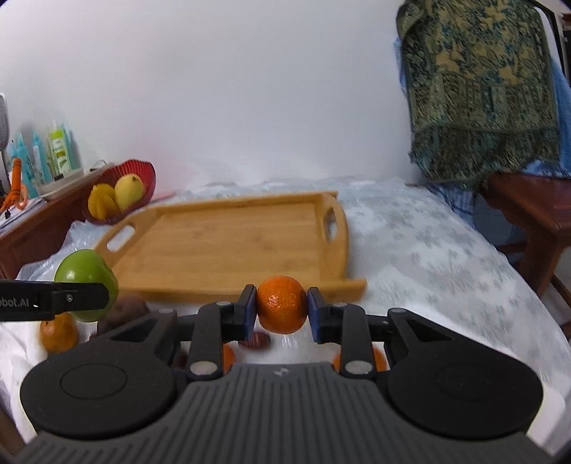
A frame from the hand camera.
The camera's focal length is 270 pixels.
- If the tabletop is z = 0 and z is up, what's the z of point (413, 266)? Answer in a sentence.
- It's 0.0 cm up.
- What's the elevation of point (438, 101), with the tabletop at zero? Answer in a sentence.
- It's 20.2 cm up.
